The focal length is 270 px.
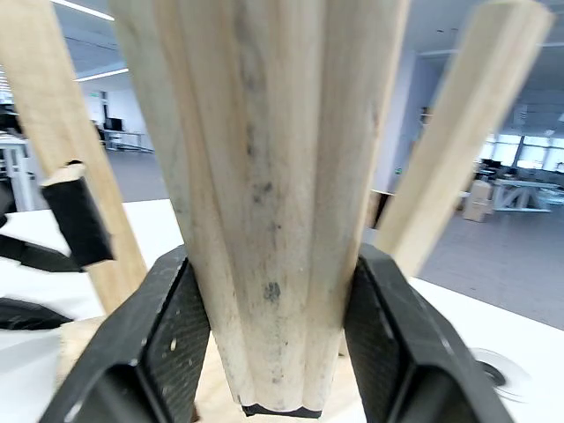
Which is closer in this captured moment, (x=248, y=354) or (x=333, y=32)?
(x=333, y=32)

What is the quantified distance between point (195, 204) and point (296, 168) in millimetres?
25

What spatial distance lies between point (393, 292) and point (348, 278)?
14 millimetres

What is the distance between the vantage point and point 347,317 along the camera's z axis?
0.249ft

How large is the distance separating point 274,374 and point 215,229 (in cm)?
5.9

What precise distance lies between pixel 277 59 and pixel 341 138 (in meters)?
0.020

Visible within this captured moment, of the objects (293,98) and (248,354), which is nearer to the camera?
(293,98)

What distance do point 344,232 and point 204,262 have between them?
3.6 centimetres

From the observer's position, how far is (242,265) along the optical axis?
0.068m

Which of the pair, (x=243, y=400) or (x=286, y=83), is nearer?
(x=286, y=83)

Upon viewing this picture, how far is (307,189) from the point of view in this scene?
0.058m

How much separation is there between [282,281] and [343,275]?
0.016m

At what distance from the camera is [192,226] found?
64mm

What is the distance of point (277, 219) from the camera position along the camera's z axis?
0.197ft

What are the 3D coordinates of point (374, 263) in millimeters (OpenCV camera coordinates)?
(25, 9, 68)

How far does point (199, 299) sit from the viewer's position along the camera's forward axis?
0.245 ft

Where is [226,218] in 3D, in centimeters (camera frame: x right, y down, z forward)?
(-1.2, -0.2, 6.2)

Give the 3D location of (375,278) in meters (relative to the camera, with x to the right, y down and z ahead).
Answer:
(0.023, 0.012, 0.064)

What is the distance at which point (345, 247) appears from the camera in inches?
2.59

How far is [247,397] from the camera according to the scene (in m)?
0.101

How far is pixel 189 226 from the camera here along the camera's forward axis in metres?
0.064
